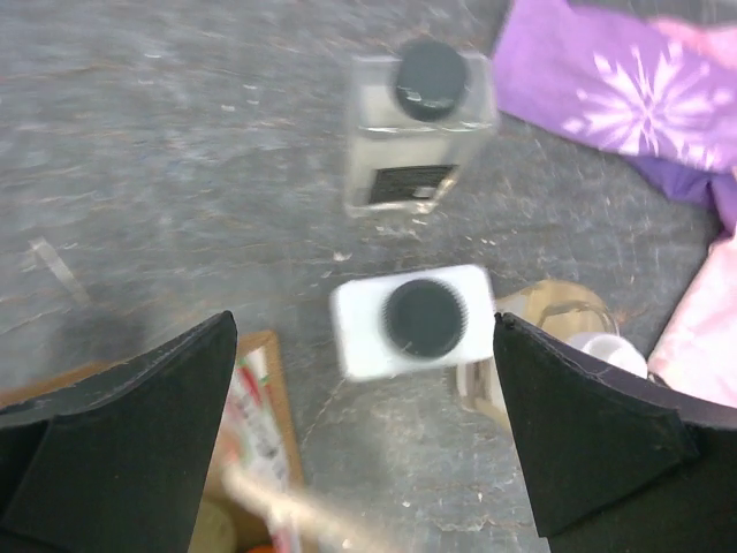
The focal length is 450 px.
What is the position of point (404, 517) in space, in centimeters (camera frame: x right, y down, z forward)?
(2.8, 18.7, 34.9)

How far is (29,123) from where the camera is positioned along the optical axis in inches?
14.40

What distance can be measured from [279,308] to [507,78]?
28.3 cm

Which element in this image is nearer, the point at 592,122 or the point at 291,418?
the point at 291,418

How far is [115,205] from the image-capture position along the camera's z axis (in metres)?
0.362

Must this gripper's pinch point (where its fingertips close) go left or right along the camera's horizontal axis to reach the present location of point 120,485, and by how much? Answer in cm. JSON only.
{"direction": "left", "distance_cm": 4.3}

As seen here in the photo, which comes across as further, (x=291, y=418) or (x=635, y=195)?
(x=635, y=195)

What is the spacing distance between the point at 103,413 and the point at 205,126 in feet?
1.148

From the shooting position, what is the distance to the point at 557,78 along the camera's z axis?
390 mm

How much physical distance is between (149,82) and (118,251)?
5.80 inches

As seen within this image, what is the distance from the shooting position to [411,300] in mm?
192

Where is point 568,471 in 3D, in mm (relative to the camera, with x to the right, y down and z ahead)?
(43, 41, 95)

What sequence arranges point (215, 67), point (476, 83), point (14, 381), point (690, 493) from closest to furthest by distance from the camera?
point (690, 493)
point (476, 83)
point (14, 381)
point (215, 67)

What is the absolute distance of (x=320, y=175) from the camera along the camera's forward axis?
14.95 inches

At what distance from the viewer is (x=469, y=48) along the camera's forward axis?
0.407 m

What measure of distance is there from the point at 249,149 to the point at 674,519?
37.3 cm

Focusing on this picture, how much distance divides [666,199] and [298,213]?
32.9 cm

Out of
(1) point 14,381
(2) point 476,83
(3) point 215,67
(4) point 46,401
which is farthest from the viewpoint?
(3) point 215,67

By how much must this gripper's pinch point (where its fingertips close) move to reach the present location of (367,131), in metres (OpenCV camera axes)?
(0.002, -0.089, 0.072)

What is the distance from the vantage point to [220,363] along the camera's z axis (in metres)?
0.134

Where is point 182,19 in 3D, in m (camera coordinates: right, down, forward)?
(-0.162, -0.226, 0.388)

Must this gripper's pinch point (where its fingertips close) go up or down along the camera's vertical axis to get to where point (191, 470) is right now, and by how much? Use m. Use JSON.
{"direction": "down", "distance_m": 0.032}

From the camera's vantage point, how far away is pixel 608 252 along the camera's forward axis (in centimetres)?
39.2

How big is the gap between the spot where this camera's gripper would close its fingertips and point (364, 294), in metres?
0.058

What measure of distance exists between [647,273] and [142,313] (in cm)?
42.7

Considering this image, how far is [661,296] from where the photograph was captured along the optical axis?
15.37 inches

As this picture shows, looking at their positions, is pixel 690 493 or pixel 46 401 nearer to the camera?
pixel 690 493
